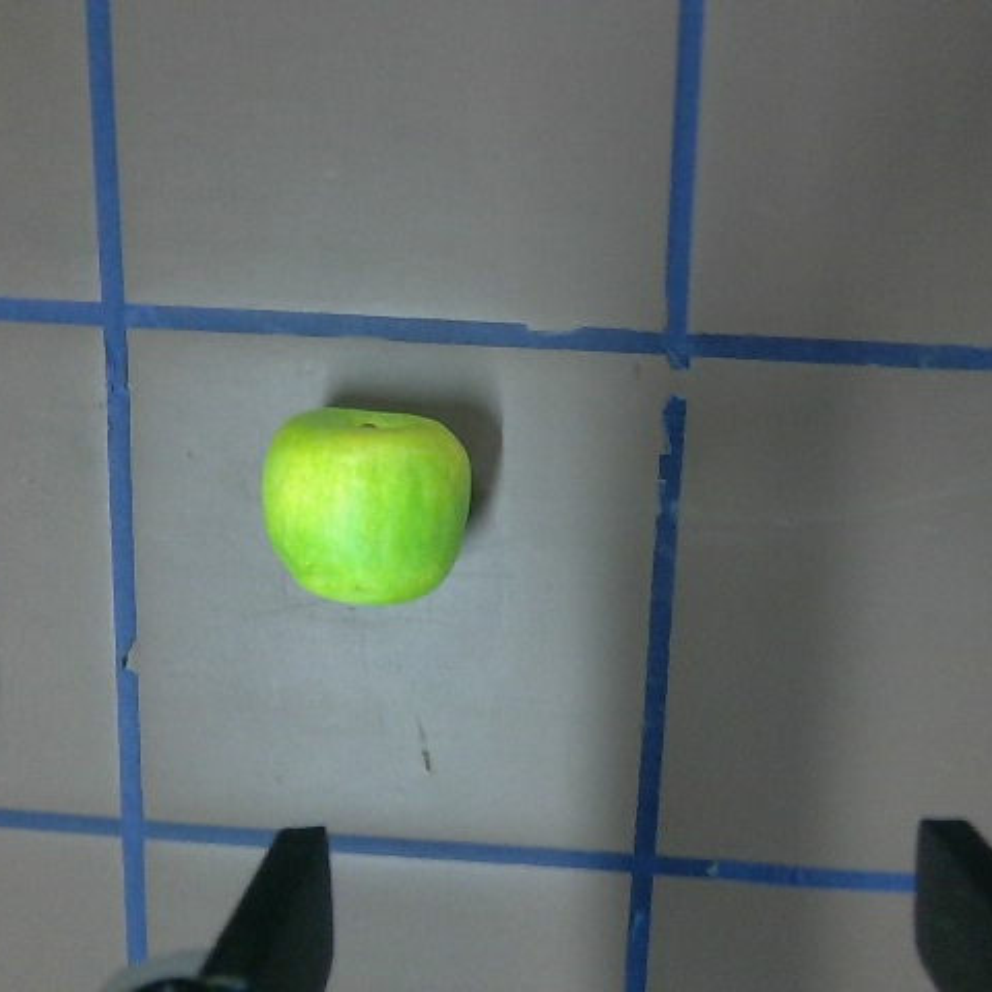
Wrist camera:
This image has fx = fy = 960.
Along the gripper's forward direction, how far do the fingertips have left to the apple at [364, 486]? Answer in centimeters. 18.9 cm
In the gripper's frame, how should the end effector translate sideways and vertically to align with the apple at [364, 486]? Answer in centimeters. 7.8 cm left / 4.1 cm up
